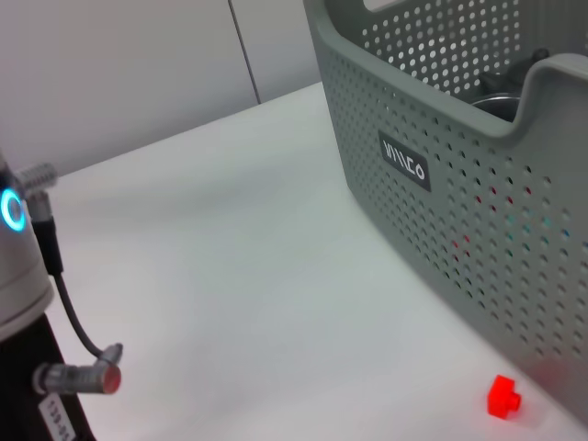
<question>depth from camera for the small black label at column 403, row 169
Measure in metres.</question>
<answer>about 0.321 metres</answer>
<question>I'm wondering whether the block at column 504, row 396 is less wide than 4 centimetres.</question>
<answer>yes</answer>
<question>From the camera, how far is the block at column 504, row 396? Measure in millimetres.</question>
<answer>about 287 millimetres</answer>
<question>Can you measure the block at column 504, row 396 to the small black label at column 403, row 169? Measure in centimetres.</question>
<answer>about 13.2 centimetres</answer>
